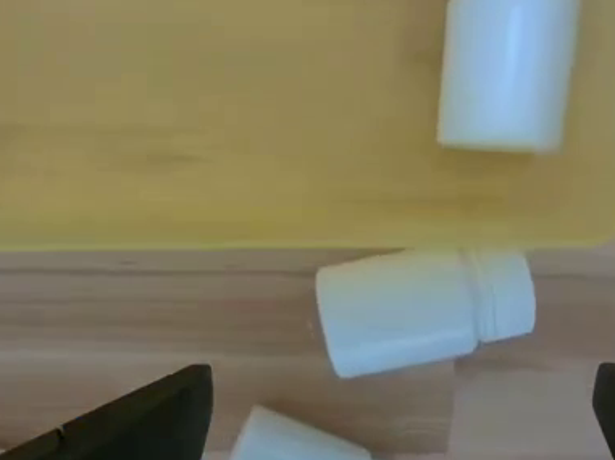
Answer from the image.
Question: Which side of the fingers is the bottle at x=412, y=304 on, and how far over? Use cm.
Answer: For the fingers to line up with the bottle at x=412, y=304, the hand should shift 0.7 centimeters to the right.

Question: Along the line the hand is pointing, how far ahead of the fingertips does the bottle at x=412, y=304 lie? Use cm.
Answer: Along the tool axis, the bottle at x=412, y=304 sits beyond the tool tip by 6.2 centimeters.

